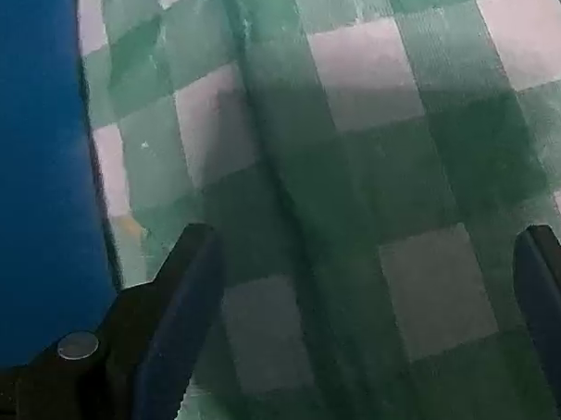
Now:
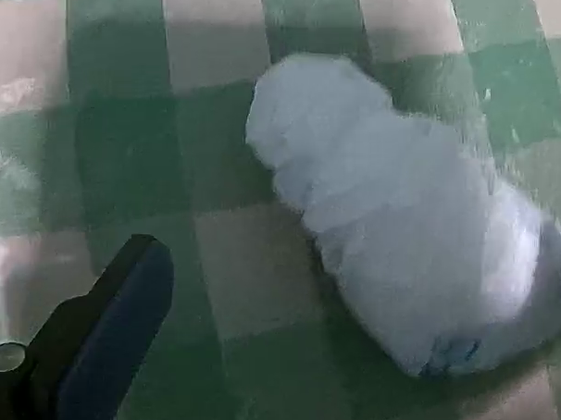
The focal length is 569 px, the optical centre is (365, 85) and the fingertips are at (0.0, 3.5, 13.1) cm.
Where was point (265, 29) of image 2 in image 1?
out of view
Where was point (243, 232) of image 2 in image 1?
[517, 9]
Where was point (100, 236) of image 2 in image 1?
[407, 22]
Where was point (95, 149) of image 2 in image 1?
out of view
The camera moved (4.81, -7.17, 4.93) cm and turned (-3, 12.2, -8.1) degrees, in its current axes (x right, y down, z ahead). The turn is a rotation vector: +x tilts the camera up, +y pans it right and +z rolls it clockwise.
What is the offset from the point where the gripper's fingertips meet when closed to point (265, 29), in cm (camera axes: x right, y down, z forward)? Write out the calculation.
In image 1: out of view, so can't triangulate
Estimated depth: about 16.6 cm
Right of the camera = (x - centre x) * depth / focal length = (265 - 365) * 16.6 / 569 = -2.9 cm
Down from the camera = (y - centre y) * depth / focal length = (29 - 85) * 16.6 / 569 = -1.6 cm
From the fingertips = (right, down, depth) - fingertips = (-2.9, -1.6, 16.6) - (0.0, 3.5, 13.1) = (-2.9, -5.1, 3.5) cm
If I closed now, would that point be between the fingertips? no
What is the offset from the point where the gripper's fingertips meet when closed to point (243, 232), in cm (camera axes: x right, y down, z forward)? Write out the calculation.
In image 1: (517, 9)
Lens distortion: small
Without the rotation = (517, 9) rotated by (3, -12.2, 8.1) degrees = (404, -5)
Parallax in y = -5 - 232 = -237 px
Pixels from centre = -5 - 85 = -90 px
Depth = (focal length * move down - pixels from centre * move ahead) / parallax = (569 * (-7.17) - (-90) * 4.93) / (-237) = (-4079.73 - (-443.7)) / (-237) = -3636.03 / (-237) = 15.3 cm
Right of the camera: about -3.4 cm
Down from the camera: about 4.2 cm
From the fingertips = (right, down, depth) - fingertips = (-3.4, 4.2, 15.3) - (0.0, 3.5, 13.1) = (-3.4, 0.7, 2.2) cm
If I closed now, would that point be between the fingertips? no
